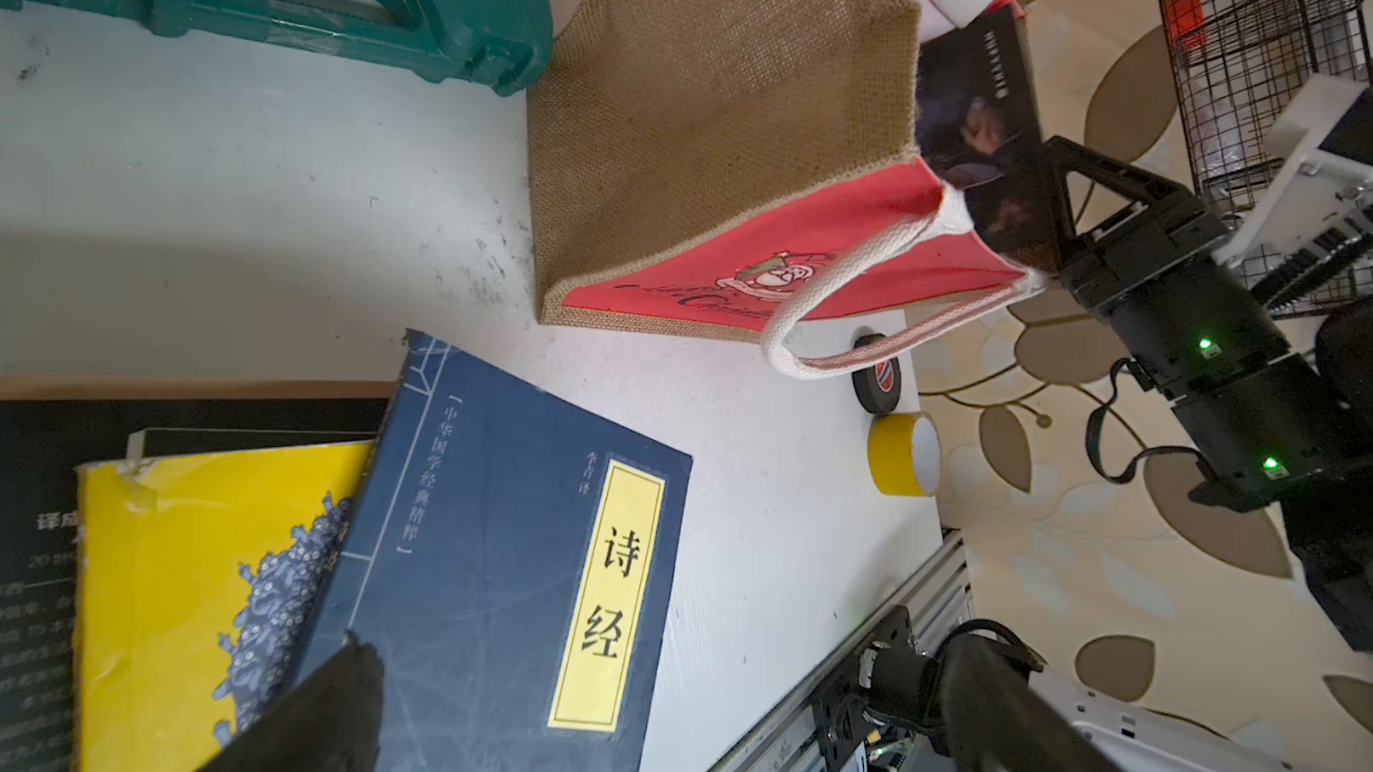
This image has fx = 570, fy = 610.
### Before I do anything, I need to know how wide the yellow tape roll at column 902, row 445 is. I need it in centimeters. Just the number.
9

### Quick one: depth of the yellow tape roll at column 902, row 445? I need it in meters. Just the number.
0.62

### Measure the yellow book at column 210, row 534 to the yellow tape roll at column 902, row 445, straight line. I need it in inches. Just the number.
24

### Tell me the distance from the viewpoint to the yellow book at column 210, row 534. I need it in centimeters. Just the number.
15

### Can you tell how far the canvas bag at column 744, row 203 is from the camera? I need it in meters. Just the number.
0.27

